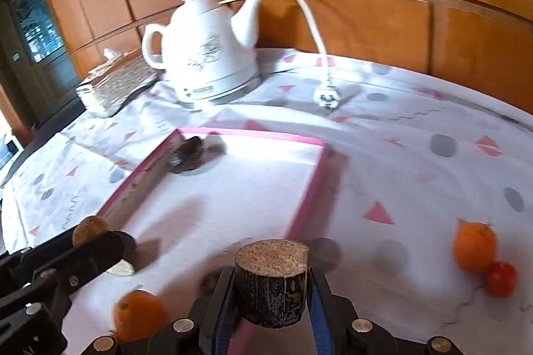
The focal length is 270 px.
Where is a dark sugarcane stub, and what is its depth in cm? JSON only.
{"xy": [271, 268], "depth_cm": 10.3}
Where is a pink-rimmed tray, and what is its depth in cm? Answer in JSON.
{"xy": [254, 188], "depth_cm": 25.3}
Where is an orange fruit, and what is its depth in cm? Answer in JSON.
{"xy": [475, 241], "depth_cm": 15.1}
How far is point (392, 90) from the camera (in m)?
0.340
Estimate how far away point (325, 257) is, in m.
0.195
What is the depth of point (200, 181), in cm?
27.3
